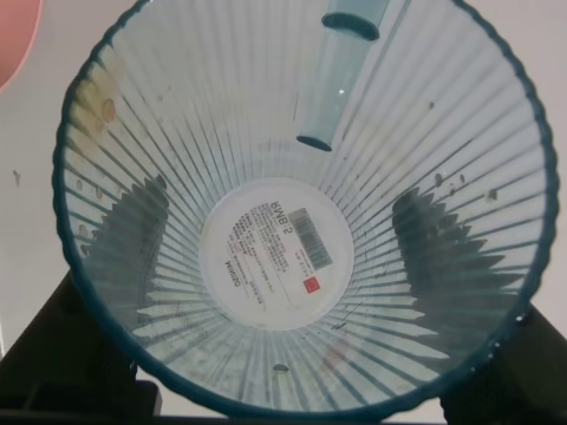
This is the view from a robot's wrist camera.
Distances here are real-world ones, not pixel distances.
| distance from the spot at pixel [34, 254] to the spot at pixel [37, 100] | 200 mm |
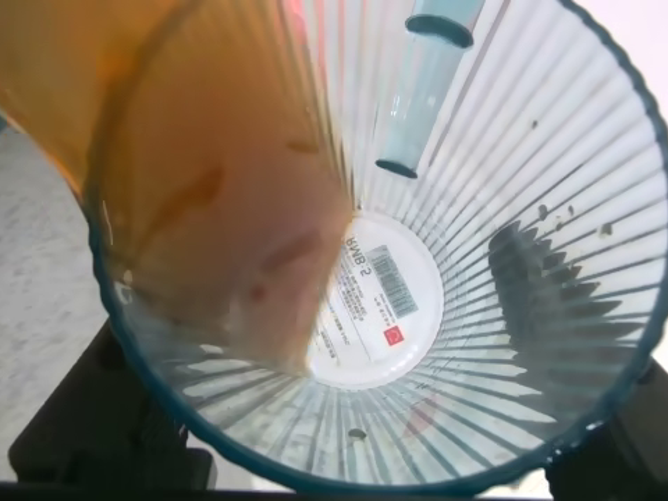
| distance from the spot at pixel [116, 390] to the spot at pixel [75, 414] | 7 mm |
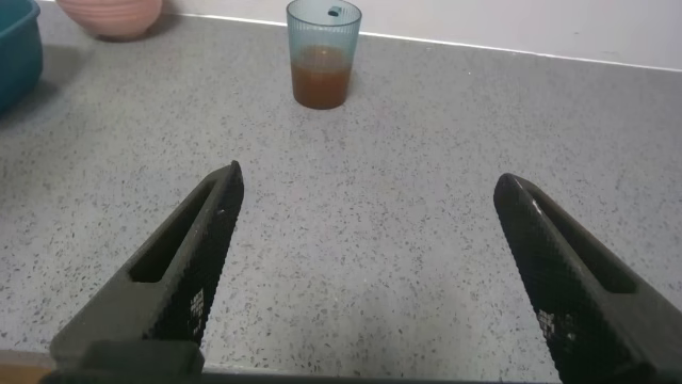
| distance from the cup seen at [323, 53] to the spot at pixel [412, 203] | 191 mm |
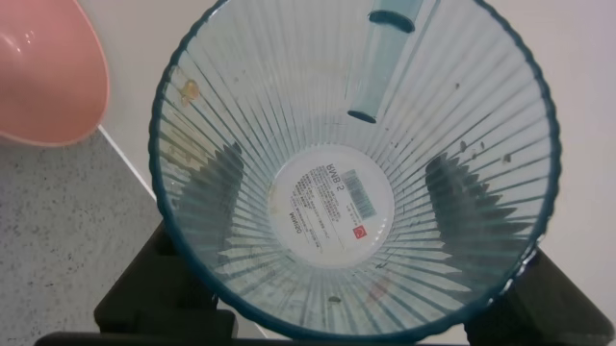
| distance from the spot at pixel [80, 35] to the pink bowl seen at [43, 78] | 50 mm |
